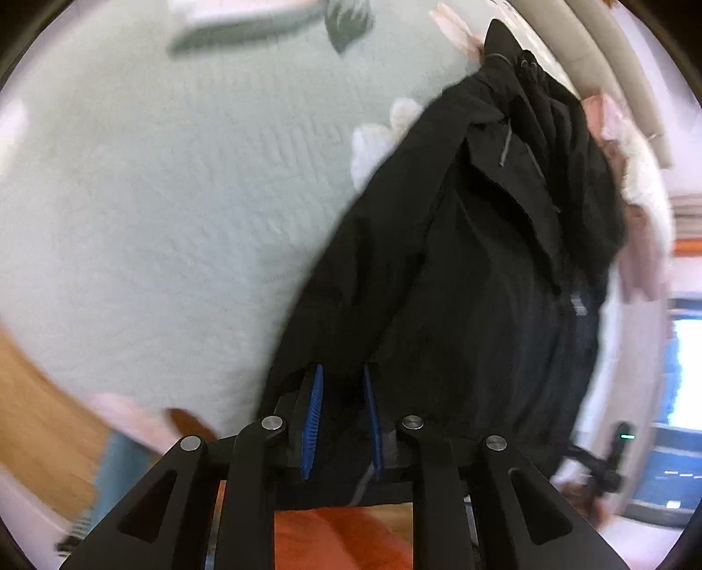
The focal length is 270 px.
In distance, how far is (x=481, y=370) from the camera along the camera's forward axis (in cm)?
13.3

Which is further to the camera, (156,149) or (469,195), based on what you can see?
(469,195)

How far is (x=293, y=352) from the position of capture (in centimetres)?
11.3

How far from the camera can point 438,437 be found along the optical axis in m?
0.07

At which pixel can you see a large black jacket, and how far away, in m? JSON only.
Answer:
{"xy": [483, 272], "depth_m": 0.139}

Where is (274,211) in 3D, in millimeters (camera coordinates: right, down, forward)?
(-34, -40, 119)

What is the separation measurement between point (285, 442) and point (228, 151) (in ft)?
0.41

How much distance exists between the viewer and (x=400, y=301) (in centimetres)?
12.3

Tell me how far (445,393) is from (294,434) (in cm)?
8.8

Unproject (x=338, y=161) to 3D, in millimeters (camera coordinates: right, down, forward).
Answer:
(-4, -74, 133)

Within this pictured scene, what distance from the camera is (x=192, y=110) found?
99mm

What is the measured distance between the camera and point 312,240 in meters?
0.13

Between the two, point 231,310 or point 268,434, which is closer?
point 268,434

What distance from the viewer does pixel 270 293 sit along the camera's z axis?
0.12m

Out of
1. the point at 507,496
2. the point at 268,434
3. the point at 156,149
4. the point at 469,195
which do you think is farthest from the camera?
the point at 469,195

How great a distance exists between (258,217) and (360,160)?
6.8cm

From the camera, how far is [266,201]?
0.385ft

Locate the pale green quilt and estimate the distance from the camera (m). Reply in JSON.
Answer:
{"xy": [176, 197], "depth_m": 0.099}

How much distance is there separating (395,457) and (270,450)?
34 mm
